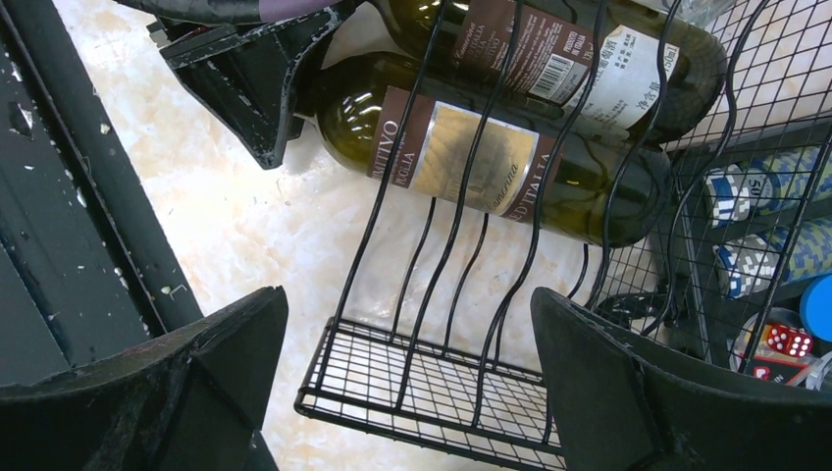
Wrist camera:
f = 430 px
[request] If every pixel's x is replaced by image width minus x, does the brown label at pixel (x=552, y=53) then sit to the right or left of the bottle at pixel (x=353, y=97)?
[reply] left
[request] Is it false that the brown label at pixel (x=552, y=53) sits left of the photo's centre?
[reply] yes
